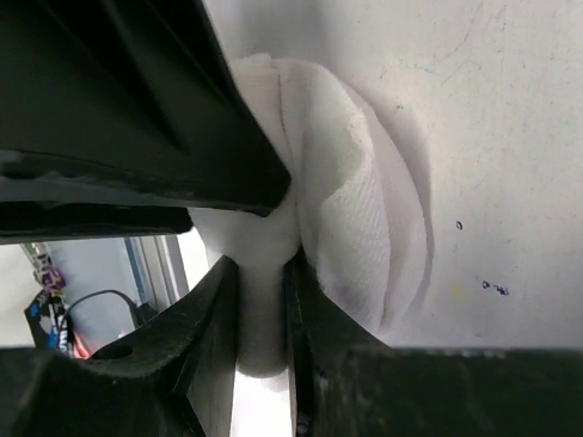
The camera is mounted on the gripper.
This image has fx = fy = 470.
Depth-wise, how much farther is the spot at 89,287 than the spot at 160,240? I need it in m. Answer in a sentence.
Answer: Measured from the camera, the spot at 89,287 sits behind the spot at 160,240 by 0.248 m.
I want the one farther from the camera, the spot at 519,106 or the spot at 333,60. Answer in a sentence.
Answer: For the spot at 519,106 versus the spot at 333,60, the deeper object is the spot at 333,60.
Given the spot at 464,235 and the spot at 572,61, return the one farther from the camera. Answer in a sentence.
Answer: Of the spot at 464,235 and the spot at 572,61, the more remote from the camera is the spot at 464,235.
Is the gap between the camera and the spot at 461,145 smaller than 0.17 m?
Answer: yep
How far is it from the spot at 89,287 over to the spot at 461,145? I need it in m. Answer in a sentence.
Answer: A string stretched from the spot at 89,287 to the spot at 461,145 would measure 0.508 m.
